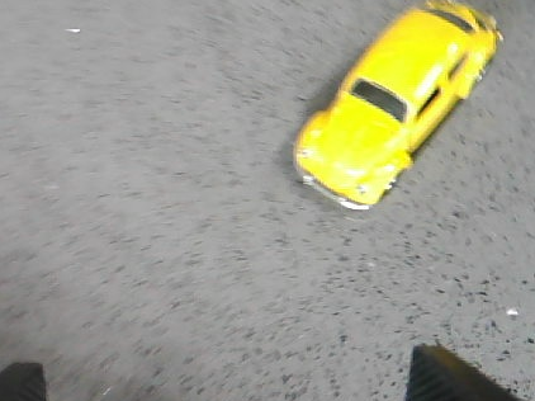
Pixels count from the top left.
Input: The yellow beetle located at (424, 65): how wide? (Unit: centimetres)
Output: 4.6 cm
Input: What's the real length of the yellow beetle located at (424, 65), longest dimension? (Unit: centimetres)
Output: 10.7 cm
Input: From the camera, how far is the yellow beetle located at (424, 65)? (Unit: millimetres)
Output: 273 mm
